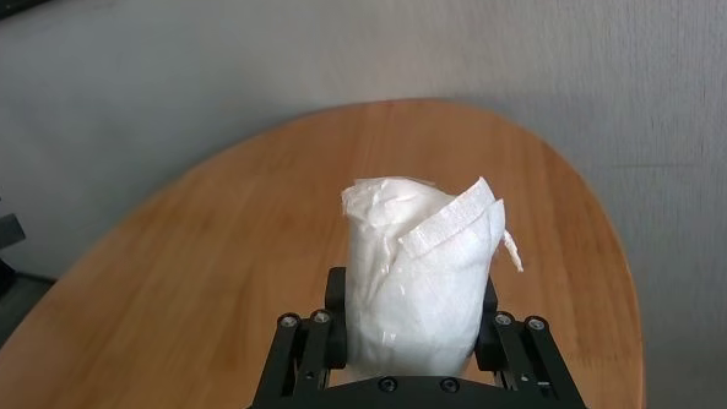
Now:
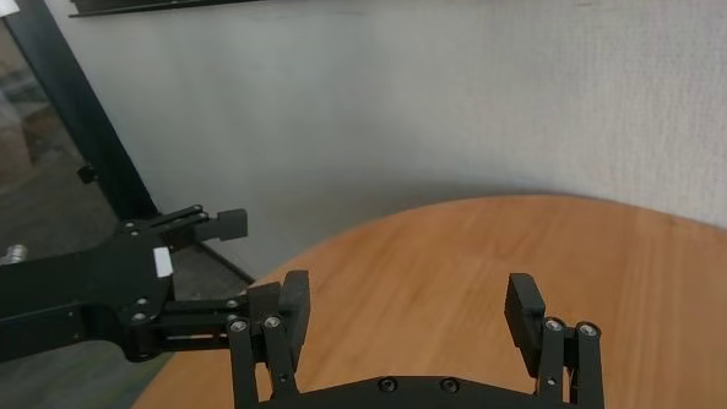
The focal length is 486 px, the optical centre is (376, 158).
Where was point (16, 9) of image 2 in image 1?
out of view
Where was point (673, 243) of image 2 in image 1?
[389, 119]
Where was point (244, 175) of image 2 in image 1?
[83, 194]
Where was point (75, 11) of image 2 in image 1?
out of view
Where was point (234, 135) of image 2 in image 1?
[56, 157]
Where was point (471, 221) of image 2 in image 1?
[250, 153]
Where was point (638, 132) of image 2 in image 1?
[343, 43]
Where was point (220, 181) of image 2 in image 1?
[64, 210]
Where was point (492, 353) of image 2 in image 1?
[259, 240]
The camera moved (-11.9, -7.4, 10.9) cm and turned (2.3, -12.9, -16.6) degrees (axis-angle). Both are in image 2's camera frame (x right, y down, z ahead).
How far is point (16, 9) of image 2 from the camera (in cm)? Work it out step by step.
Match in image 1: out of view, so can't triangulate
Depth by eye ≈ 175.7 cm
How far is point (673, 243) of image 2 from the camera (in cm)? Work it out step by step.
Match in image 1: (389, 119)
Lens distortion: small
Without the rotation = (389, 119) rotated by (-2.3, 12.9, 16.6) degrees = (508, 159)
Disparity in x = 508 − 673 = -165 px
Pixels from centre = 508 − 376 = 132 px
Depth = (focal length × move right − pixels from centre × move ahead) ÷ disparity = (486 × (-11.9) − 132 × 10.9) ÷ (-165) = (-5783.4 − 1438.8) ÷ (-165) = -7222.2 ÷ (-165) = 43.8 cm
